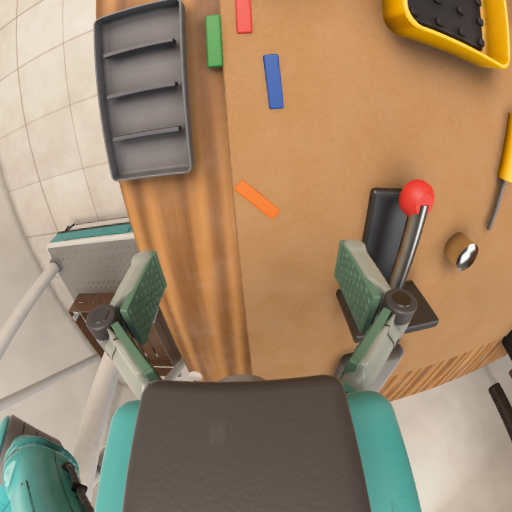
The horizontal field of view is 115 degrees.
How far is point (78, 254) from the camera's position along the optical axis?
0.894m

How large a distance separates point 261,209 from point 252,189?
0.022 metres

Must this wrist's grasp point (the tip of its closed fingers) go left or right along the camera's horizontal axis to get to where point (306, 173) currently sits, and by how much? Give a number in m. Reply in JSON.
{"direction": "right", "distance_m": 0.051}

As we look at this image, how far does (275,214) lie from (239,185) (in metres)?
0.046

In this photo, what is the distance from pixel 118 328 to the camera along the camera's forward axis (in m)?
0.085

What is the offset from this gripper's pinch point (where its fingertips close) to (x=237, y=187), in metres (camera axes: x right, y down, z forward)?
(-0.013, -0.067, 0.095)

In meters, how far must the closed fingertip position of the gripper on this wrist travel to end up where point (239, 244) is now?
0.134

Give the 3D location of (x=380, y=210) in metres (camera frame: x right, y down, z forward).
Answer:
(0.131, -0.048, 0.245)

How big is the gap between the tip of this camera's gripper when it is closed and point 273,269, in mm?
156

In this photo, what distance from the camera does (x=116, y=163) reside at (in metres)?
0.210

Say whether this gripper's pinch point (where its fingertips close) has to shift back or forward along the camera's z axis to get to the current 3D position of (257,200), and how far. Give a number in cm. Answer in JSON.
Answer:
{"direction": "forward", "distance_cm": 10.3}

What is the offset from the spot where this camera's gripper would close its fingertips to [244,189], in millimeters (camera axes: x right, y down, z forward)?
(-7, -66, 96)

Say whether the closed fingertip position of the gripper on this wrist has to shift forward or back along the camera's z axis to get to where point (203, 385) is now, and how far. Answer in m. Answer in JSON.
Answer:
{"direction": "back", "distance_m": 0.102}

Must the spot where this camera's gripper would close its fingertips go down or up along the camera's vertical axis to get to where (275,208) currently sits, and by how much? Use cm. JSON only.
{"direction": "up", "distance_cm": 5.0}

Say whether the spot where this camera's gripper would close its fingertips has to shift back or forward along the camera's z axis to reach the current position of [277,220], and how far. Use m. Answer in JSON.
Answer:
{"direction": "forward", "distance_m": 0.119}

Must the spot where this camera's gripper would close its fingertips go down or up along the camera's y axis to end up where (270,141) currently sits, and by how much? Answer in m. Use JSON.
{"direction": "up", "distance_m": 0.105}

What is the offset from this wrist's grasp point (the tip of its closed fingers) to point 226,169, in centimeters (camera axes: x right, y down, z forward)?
(-2.4, -8.4, 9.2)

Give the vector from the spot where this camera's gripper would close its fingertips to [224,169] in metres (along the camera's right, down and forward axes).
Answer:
(-0.025, -0.084, 0.092)

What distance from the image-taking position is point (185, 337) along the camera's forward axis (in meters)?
0.365
